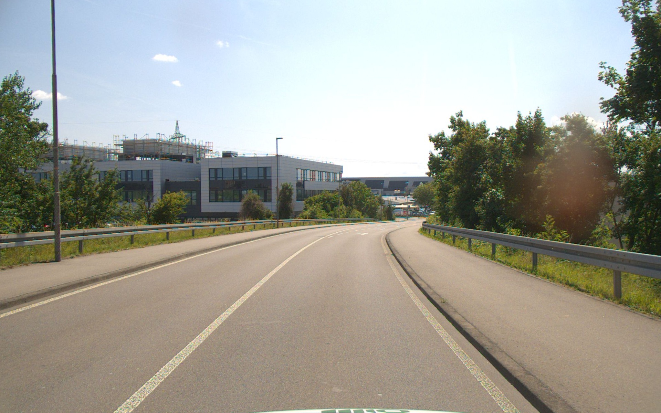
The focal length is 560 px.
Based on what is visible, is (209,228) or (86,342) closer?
(86,342)

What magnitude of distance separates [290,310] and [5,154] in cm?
1112

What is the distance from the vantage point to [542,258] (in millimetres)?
14089

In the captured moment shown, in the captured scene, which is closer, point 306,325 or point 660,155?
point 306,325

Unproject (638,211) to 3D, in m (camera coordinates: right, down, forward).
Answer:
(12.54, 0.32, 23.02)

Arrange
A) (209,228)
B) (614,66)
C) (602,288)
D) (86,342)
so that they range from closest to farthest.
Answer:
1. (86,342)
2. (602,288)
3. (614,66)
4. (209,228)

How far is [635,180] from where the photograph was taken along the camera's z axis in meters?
20.1

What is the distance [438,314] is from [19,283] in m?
7.69

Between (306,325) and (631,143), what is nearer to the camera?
(306,325)

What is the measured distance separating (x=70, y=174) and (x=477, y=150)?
80.6ft

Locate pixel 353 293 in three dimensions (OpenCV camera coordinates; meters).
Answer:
(0.32, 1.59, 10.28)

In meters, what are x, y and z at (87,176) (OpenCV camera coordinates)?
(-11.19, -1.14, 25.02)

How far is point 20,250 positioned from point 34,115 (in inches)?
181

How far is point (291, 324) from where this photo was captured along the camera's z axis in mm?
7420

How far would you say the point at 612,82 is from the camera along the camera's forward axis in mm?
14760

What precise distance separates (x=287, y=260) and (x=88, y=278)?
671 cm

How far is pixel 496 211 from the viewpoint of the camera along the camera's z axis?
29.1 m

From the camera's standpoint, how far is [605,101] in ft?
47.3

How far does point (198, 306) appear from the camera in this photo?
8576 millimetres

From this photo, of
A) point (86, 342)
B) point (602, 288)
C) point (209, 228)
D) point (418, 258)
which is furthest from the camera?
point (209, 228)

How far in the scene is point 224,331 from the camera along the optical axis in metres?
6.88

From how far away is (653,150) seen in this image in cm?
1990

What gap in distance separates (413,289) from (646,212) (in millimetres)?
14399
